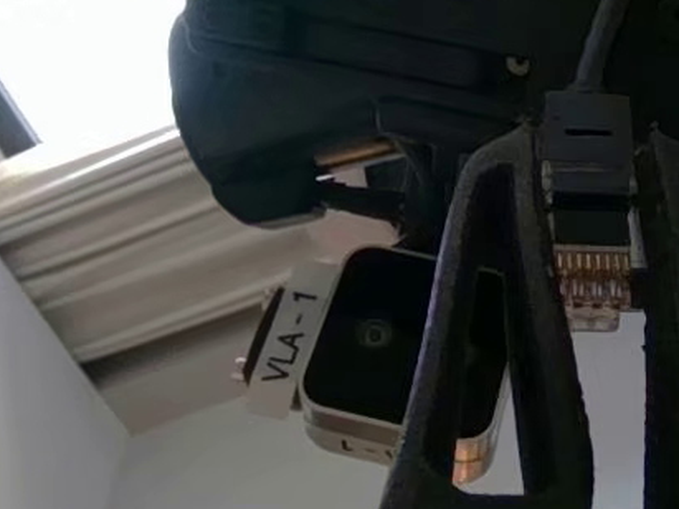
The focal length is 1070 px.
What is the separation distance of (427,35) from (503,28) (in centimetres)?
1.6

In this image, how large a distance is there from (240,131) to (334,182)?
0.04m

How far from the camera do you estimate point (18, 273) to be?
10.050ft

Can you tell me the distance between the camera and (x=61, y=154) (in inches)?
114.34

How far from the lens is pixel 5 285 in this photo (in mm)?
2956

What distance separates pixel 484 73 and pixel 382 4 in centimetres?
2.5

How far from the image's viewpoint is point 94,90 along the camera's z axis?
9.470ft

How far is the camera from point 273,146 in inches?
11.37

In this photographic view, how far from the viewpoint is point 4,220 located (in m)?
2.96

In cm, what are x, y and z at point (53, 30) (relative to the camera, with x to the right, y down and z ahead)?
(-70.7, -57.0, 282.0)

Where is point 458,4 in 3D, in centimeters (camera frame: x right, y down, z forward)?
(2.4, -5.0, 21.2)

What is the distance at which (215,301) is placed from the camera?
3071mm

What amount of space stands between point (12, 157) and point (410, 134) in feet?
9.43

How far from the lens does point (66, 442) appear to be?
2.98 meters
